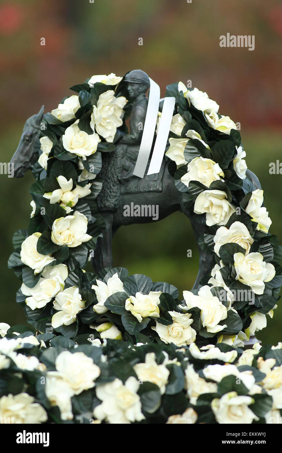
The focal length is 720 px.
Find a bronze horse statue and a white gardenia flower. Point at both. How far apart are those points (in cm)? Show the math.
Bronze horse statue: pixel (123, 180), depth ~ 136.0 cm
White gardenia flower: pixel (107, 114), depth ~ 135.0 cm
Difference in the image plane ~ 12.6 cm
Depth difference = 136.0 - 135.0 = 1.0 cm
Distance = sqrt(difference in the image plane**2 + depth difference**2) = sqrt(12.6**2 + 1.0**2) = 12.6 cm
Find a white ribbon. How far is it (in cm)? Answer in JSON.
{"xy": [148, 130], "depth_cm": 133.2}
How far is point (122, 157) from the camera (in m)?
1.372
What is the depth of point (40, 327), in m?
1.307
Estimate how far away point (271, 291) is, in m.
1.279
